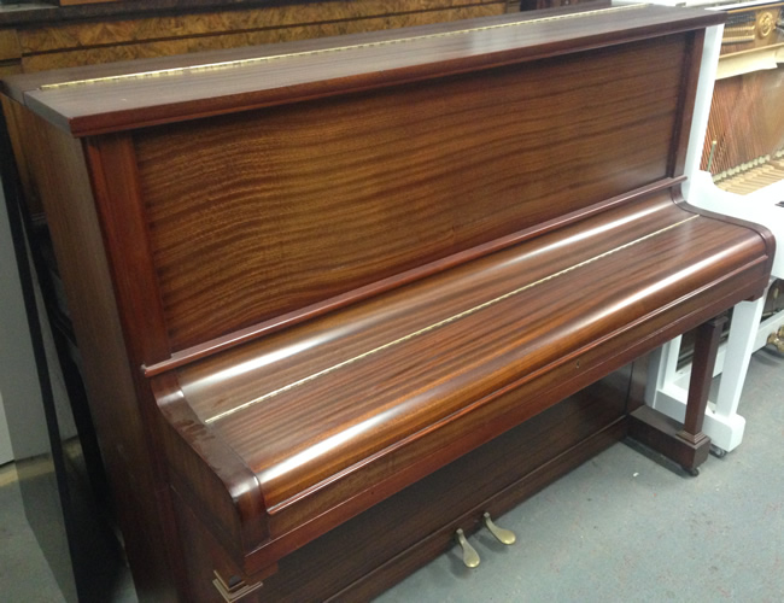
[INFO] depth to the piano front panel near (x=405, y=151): 226 centimeters
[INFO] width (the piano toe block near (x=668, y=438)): 10 centimeters
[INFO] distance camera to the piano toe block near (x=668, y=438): 302 centimeters
